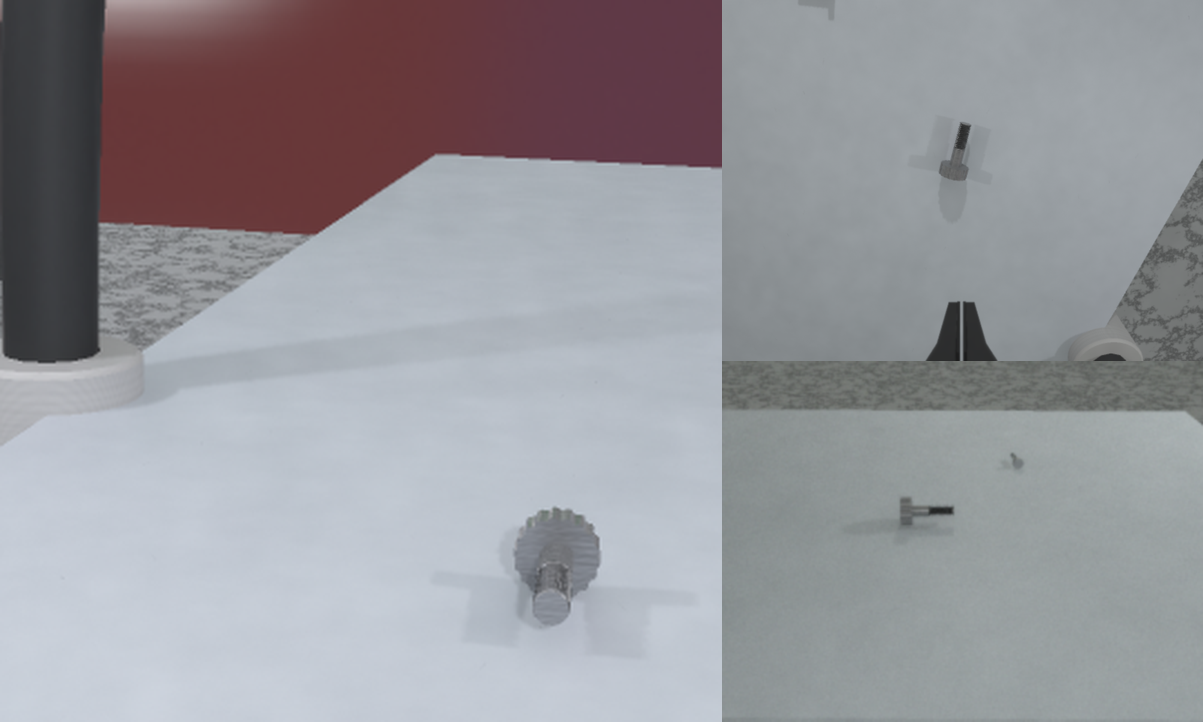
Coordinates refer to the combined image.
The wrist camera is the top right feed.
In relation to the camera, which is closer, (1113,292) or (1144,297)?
(1113,292)

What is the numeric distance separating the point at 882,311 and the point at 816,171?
193 millimetres

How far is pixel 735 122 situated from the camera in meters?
0.293

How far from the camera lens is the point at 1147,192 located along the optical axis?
1.040 feet

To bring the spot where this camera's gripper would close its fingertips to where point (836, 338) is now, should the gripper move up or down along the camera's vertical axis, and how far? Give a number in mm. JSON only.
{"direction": "down", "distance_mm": 162}

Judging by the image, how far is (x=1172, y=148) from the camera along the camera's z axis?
0.301m

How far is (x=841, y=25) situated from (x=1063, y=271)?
1.151 ft

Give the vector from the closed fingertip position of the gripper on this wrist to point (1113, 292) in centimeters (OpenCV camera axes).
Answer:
(18.7, 9.1, 26.0)

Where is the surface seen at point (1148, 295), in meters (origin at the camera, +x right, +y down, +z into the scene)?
(0.717, 0.445, 1.127)

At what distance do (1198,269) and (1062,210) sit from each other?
1123mm

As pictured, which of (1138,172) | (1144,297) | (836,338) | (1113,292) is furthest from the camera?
(1144,297)

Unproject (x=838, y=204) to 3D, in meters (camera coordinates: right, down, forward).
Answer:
(-0.136, 0.026, 0.322)

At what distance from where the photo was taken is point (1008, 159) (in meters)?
0.305

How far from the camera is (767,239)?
33.7 centimetres

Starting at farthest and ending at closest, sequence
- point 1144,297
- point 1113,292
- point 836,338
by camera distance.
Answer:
point 1144,297, point 836,338, point 1113,292

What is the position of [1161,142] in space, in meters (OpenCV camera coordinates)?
(0.203, -0.040, 0.299)

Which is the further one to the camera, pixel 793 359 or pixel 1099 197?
pixel 793 359

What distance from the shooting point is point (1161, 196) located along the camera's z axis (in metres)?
0.319

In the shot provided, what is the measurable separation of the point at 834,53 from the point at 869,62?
32 millimetres

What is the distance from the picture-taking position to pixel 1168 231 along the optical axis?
1.036 metres

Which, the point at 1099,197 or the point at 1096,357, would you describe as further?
the point at 1096,357

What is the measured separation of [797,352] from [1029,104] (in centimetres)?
43.2

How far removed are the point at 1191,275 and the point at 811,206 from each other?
132.6 centimetres

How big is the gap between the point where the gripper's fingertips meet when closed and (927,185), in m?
0.223

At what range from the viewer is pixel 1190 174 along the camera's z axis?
31.0cm

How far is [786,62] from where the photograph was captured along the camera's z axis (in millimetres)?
275

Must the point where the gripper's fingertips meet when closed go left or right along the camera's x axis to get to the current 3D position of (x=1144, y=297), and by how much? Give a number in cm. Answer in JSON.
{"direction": "right", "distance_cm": 70.4}
